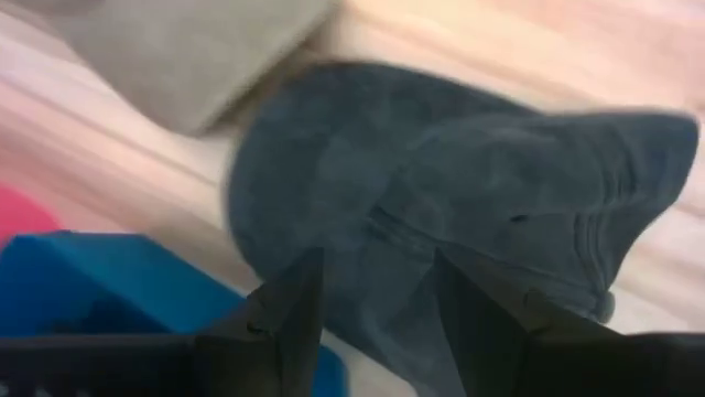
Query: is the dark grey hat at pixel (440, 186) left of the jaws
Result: no
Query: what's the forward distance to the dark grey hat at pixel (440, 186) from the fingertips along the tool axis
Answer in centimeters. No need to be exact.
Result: about 6 centimeters
